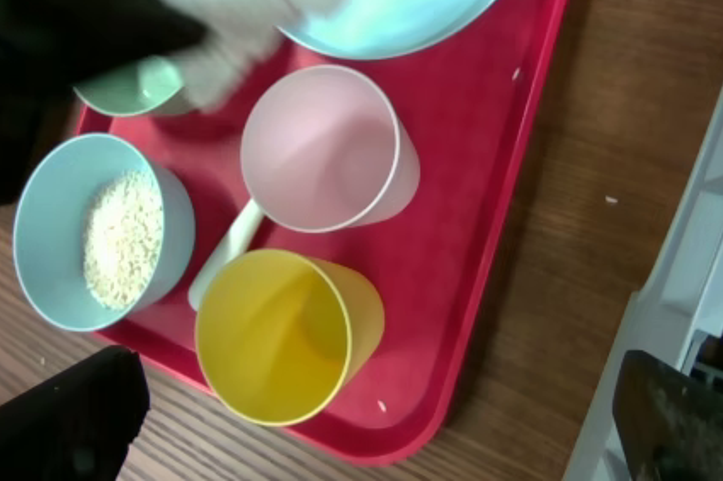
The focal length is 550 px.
### The gripper needs to line up with the pink cup at x=329, y=155; what side-to-side move does that take?
left by 2.2 cm

### How far do the fingertips need to slide left or right to match up with the bowl at x=91, y=160?
left by 18.6 cm

### Is the yellow cup at x=290, y=318 left or right of the gripper, and by how much?
left by 4.9 cm

### what depth is the yellow cup at x=290, y=318 at
31.2 cm

